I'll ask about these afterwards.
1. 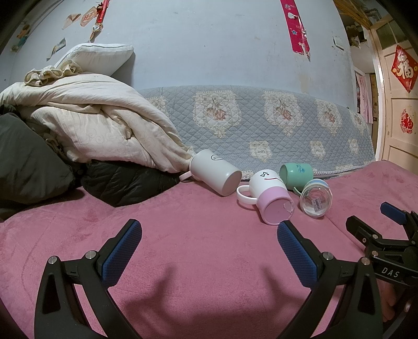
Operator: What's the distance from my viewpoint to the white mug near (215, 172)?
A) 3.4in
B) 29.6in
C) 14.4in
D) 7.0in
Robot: C) 14.4in
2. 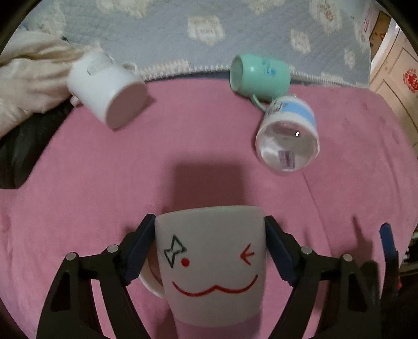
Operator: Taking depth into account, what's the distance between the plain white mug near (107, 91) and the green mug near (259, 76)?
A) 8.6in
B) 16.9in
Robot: A) 8.6in
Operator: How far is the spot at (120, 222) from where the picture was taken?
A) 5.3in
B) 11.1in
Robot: A) 5.3in
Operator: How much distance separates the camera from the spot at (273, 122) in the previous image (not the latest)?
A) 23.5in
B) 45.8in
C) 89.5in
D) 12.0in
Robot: A) 23.5in
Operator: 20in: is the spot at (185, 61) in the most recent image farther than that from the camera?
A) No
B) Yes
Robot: A) No
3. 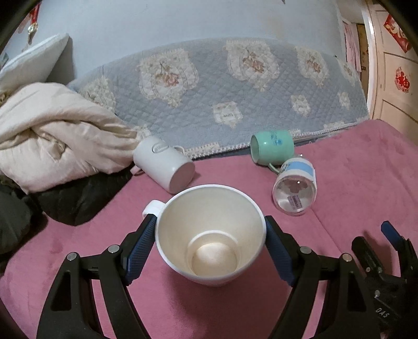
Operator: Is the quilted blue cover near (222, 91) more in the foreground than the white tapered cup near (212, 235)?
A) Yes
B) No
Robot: B) No
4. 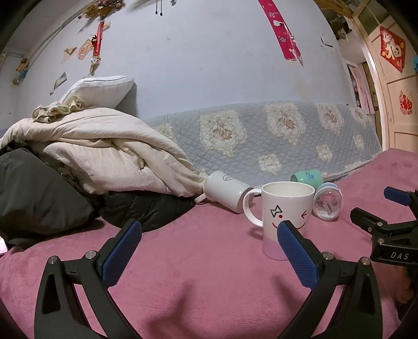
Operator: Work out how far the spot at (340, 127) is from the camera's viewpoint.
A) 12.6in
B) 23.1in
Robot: B) 23.1in
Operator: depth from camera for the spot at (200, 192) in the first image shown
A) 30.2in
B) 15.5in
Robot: B) 15.5in
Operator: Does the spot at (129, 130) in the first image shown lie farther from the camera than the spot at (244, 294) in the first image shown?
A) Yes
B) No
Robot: A) Yes
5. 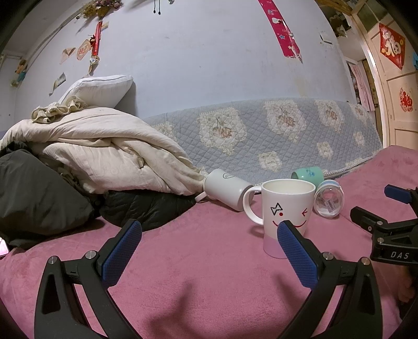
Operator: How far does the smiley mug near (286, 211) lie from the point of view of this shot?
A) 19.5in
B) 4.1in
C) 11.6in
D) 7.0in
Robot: D) 7.0in
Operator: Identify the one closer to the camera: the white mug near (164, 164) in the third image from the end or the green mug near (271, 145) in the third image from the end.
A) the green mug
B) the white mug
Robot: B) the white mug
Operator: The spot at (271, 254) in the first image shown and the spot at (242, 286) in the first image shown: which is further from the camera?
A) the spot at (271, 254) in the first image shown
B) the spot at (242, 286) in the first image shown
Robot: A) the spot at (271, 254) in the first image shown
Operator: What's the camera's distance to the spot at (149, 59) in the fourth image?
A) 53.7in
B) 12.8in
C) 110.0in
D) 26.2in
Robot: D) 26.2in
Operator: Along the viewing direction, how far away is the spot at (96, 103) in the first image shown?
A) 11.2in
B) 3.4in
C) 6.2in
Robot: A) 11.2in
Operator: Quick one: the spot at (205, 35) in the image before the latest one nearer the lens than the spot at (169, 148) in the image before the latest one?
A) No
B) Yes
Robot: A) No
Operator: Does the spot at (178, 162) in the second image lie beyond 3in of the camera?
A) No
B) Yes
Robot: B) Yes
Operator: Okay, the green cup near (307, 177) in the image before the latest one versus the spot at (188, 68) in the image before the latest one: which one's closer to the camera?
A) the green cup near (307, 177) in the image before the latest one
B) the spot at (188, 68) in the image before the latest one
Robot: A) the green cup near (307, 177) in the image before the latest one
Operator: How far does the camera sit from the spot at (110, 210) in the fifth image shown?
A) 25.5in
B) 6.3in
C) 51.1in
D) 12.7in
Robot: D) 12.7in
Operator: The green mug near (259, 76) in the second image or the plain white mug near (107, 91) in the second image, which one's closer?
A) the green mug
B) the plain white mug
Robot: B) the plain white mug
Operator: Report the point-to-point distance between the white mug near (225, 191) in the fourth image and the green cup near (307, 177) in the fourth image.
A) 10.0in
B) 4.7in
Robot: A) 10.0in
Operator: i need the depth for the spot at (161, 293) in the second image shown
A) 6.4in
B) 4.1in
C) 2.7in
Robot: B) 4.1in
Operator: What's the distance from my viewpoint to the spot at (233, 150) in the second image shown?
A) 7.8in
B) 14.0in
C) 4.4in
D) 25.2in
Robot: A) 7.8in
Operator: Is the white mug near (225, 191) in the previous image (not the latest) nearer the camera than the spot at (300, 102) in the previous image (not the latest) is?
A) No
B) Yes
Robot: B) Yes
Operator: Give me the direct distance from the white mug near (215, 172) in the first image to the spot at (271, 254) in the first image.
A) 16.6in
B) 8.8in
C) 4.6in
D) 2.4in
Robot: B) 8.8in
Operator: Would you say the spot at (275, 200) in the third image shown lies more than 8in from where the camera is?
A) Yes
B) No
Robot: A) Yes
